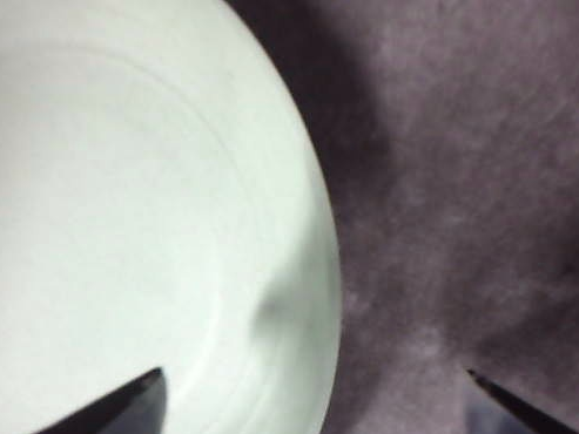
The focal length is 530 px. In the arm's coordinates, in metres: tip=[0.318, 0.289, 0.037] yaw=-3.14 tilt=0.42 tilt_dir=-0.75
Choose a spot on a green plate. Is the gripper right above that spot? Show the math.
Green plate: pixel (324, 295)
Spot straight below the gripper: (325, 378)
Error right in the picture: about -0.002 m
Error up in the picture: about 0.021 m
Picture right, in the arm's axes = (cos(yaw), sin(yaw)) = (cos(-3.14), sin(-3.14)) = (-1.000, -0.002)
Picture up, in the arm's axes = (-sin(yaw), cos(yaw)) = (0.002, -1.000)
Move = error right * picture right + error up * picture up = -0.002 * (-1.000, -0.002) + 0.021 * (0.002, -1.000) = (0.002, -0.021) m
Target = tip + move = (0.318, 0.289) + (0.002, -0.021) = (0.320, 0.268) m
Length of the move = sqrt(0.002^2 + (-0.021)^2) = 0.021 m
Lined up (within 0.02 m)? 0.021 >= 0.02, so no
